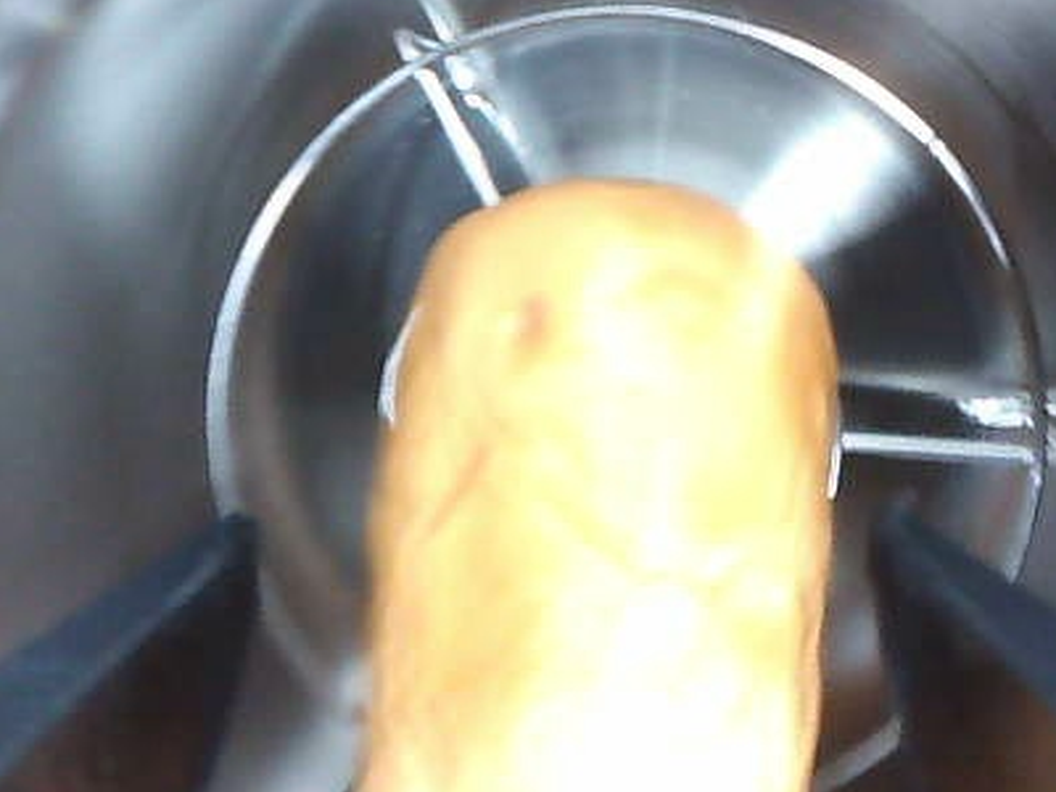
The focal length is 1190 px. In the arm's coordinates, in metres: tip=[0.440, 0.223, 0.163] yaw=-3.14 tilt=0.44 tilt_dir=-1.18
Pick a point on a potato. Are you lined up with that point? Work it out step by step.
Potato: pixel (603, 508)
Where the gripper would land: (571, 551)
Offset right in the image ≈ 0.004 m
Offset up in the image ≈ 0.006 m
Image right, in the arm's axes = (cos(yaw), sin(yaw)) = (cos(-3.14), sin(-3.14)) = (-1.000, -0.002)
Image up, in the arm's axes = (-sin(yaw), cos(yaw)) = (0.002, -1.000)
Move = offset right * image right + offset up * image up = 0.004 * (-1.000, -0.002) + 0.006 * (0.002, -1.000) = (-0.004, -0.006) m
Goal = tip + move = (0.440, 0.223) + (-0.004, -0.006) = (0.436, 0.217) m
Distance to move = sqrt((-0.004)^2 + (-0.006)^2) = 0.007 m
Lined up (within 0.02 m)? 0.007 < 0.02, so yes
